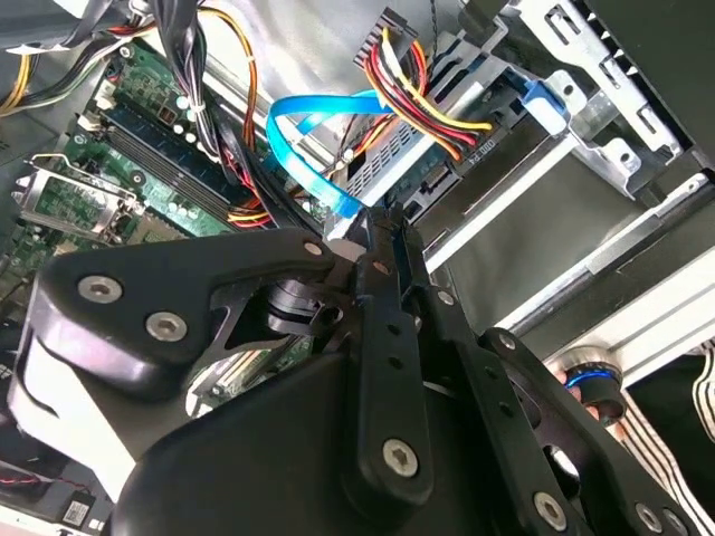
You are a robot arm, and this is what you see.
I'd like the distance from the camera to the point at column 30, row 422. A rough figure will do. 7 centimeters.
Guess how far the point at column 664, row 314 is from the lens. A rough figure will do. 41 centimeters.
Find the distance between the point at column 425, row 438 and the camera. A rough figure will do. 7 centimeters.
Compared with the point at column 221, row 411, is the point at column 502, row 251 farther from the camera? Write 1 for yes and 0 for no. 1
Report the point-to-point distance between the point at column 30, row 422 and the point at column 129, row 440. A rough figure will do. 3 centimeters.
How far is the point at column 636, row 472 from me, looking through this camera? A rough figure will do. 9 centimeters.
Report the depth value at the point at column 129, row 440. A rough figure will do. 6 centimeters.
